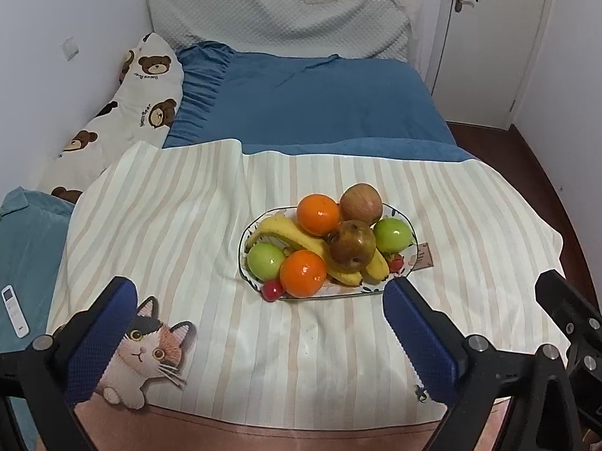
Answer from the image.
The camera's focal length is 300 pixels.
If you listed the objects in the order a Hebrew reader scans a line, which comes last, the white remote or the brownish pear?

The white remote.

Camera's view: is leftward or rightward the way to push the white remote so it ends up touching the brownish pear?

Rightward.

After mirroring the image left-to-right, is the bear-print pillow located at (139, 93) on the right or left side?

Right.

